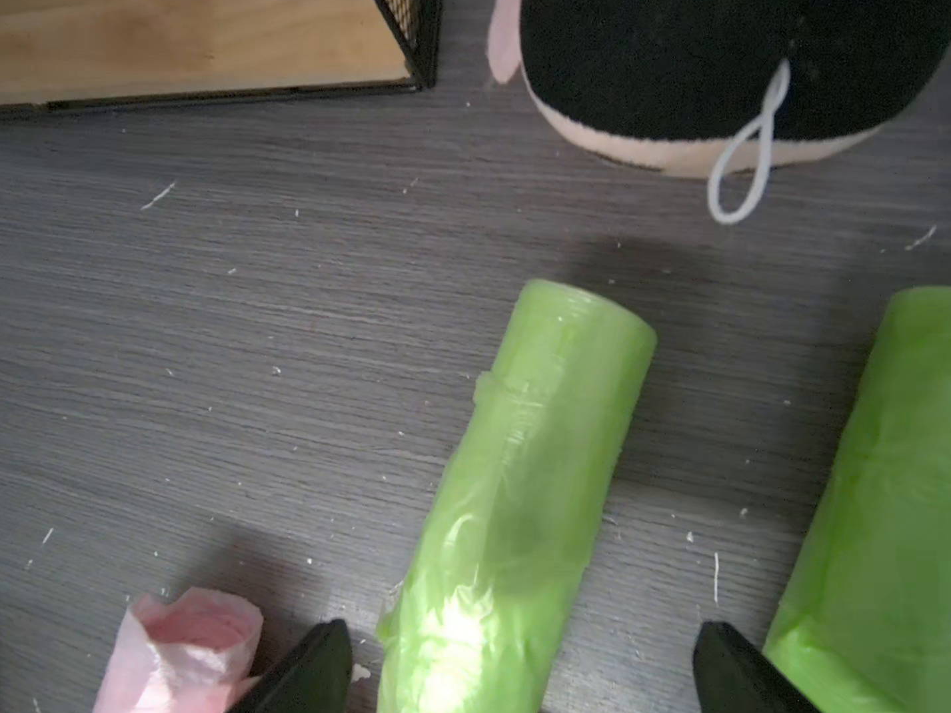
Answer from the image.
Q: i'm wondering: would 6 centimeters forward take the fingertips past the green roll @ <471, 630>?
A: Yep
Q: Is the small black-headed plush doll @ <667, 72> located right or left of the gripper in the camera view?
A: right
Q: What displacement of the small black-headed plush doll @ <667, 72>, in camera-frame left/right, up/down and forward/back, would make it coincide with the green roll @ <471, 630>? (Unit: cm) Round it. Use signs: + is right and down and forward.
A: -5, +14, +2
